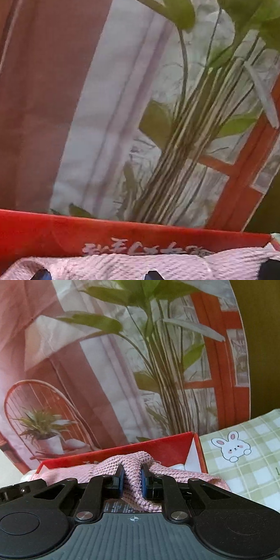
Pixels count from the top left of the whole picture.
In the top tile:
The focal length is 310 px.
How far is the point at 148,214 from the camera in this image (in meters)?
0.530

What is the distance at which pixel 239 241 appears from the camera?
0.978ft

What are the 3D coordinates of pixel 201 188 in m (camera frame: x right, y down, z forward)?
(0.107, 0.080, 0.526)

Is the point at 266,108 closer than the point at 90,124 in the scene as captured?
No

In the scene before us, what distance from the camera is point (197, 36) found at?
1.344 ft

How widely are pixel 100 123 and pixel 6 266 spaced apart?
254mm

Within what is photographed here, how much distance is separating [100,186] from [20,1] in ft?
0.982

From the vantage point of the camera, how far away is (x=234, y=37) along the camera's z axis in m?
0.420

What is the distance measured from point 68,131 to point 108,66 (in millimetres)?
107

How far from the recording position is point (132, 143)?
0.463m

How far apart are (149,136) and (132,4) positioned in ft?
0.634

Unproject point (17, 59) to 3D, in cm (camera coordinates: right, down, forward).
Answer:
(-14.8, -10.6, 36.1)

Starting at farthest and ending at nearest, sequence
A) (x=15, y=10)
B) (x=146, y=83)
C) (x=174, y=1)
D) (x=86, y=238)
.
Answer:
1. (x=146, y=83)
2. (x=174, y=1)
3. (x=15, y=10)
4. (x=86, y=238)

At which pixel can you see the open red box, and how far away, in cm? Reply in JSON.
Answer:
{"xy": [60, 238], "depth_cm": 22.5}

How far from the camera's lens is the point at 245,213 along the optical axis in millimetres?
590

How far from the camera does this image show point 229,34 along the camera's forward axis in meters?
0.417

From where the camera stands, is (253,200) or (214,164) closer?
(214,164)

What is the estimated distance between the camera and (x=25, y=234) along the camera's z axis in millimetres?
214
